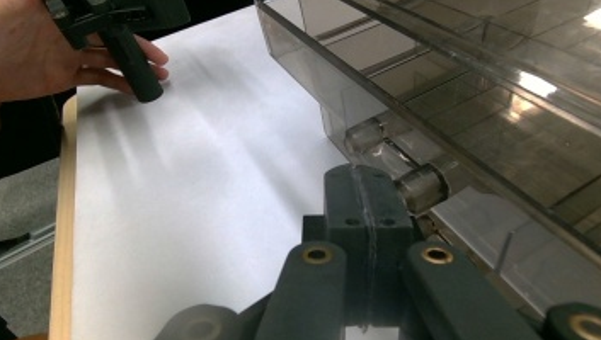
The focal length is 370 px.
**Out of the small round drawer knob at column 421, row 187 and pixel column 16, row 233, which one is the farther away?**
Pixel column 16, row 233.

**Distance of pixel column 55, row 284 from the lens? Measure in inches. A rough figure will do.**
10 in.

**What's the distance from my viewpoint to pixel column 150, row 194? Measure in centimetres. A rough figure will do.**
25 cm.

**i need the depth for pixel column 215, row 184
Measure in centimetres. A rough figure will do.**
25 cm.

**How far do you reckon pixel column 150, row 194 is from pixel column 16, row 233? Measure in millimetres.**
1450 mm.

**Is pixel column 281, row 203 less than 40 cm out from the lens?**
Yes.

